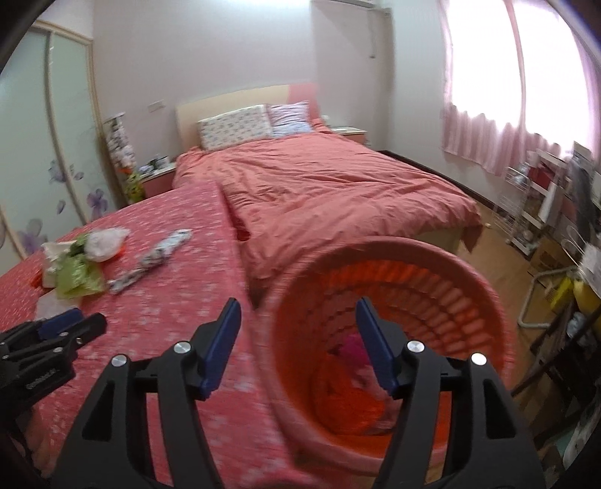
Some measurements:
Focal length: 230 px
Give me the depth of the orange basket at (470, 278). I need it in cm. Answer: 22.5
